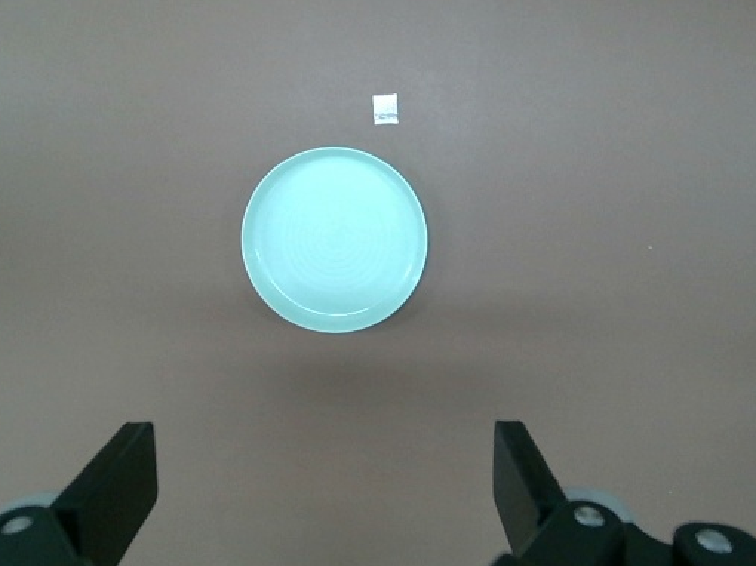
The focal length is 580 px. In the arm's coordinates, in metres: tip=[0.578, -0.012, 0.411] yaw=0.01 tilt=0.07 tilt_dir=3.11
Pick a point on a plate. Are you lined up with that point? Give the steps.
Plate: pixel (335, 222)
Going straight down, the gripper lands at: (381, 245)
Gap right in the image: about -0.046 m
Gap up in the image: about 0.022 m
Image right, in the arm's axes = (cos(yaw), sin(yaw)) = (cos(0.01), sin(0.01)) = (1.000, 0.010)
Image up, in the arm's axes = (-sin(yaw), cos(yaw)) = (-0.010, 1.000)
Move = gap right * image right + gap up * image up = -0.046 * (1.000, 0.010) + 0.022 * (-0.010, 1.000) = (-0.046, 0.022) m
Target = tip + move = (0.578, -0.012) + (-0.046, 0.022) = (0.532, 0.010) m
Distance to move = sqrt((-0.046)^2 + 0.022^2) = 0.051 m
Lined up (within 0.02 m)? 0.051 >= 0.02, so no
